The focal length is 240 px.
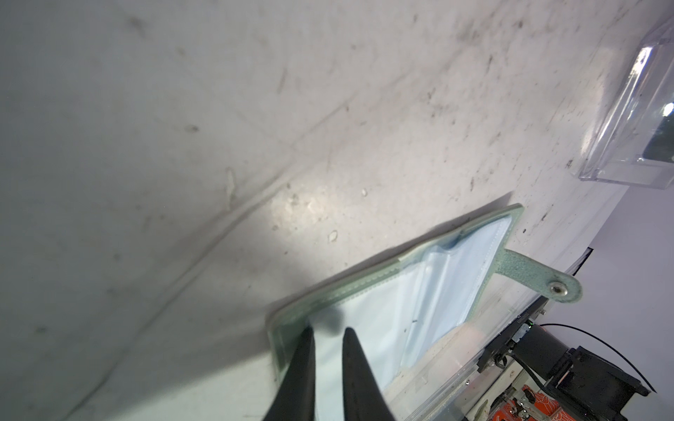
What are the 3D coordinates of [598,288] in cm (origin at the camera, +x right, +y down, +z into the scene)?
(66.4, 18.9, 58.6)

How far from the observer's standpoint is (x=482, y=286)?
0.172m

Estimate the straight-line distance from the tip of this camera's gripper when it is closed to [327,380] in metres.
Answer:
0.035

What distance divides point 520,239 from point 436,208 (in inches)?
5.75

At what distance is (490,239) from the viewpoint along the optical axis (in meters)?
0.138

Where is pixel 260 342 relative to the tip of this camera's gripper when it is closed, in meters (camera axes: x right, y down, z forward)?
(-0.026, -0.005, -0.011)

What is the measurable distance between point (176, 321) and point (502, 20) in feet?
0.416

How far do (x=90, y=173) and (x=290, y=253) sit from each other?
0.155 feet

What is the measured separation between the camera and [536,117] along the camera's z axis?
0.370 ft

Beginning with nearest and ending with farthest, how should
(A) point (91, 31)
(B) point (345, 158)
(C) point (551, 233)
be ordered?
1. (A) point (91, 31)
2. (B) point (345, 158)
3. (C) point (551, 233)

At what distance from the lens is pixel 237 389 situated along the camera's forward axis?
0.293ft

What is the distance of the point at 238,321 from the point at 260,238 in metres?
0.029

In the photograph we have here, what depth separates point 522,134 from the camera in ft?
0.369

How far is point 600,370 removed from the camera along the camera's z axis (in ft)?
1.171

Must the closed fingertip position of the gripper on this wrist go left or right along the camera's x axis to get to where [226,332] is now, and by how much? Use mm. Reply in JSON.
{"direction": "left", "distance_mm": 33}

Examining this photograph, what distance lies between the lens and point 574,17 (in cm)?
9.3

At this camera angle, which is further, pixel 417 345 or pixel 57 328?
pixel 417 345

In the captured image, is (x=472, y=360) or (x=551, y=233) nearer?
(x=551, y=233)

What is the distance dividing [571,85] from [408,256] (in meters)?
0.117

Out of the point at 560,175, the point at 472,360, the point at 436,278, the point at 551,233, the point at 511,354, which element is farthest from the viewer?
the point at 511,354

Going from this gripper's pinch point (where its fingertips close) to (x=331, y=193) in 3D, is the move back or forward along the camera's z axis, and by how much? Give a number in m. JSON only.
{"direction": "back", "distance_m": 0.026}

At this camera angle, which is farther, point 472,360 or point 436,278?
point 472,360

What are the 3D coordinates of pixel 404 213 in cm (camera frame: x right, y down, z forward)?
(2.8, 0.2, 9.1)

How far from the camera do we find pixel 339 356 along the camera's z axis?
0.111 meters

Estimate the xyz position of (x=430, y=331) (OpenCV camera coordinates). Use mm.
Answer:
(66, 79, 160)

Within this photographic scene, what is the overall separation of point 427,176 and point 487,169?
42mm

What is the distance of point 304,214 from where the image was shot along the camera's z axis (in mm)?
69
